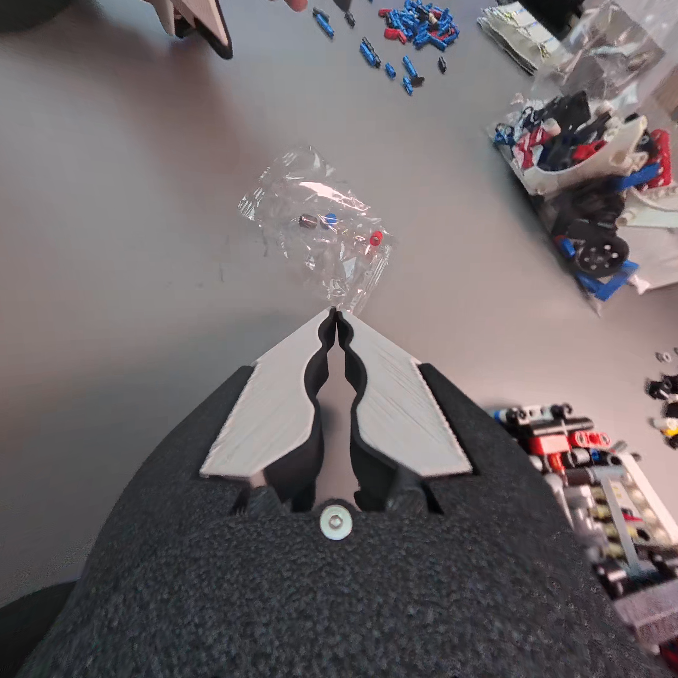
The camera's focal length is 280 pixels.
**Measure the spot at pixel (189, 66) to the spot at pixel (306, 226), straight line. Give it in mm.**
158 millimeters

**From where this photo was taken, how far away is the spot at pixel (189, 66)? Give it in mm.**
213 millimeters

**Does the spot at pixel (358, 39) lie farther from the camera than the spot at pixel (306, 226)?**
yep

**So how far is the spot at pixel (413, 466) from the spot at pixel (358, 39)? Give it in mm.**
380 millimeters

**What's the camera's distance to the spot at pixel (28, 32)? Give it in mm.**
189 millimeters

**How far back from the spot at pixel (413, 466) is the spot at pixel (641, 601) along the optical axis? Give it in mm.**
44 millimeters

